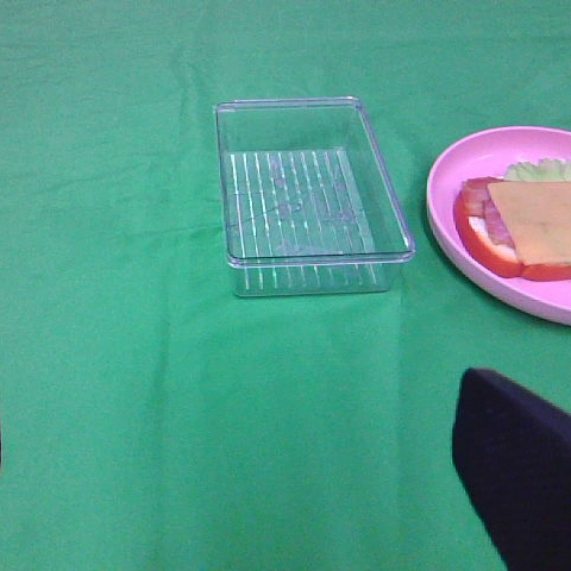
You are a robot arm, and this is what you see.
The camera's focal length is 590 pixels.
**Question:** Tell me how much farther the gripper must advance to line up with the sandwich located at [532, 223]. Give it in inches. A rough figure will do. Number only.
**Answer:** 13

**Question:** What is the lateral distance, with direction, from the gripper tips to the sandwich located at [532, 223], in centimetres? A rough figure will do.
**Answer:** right by 24

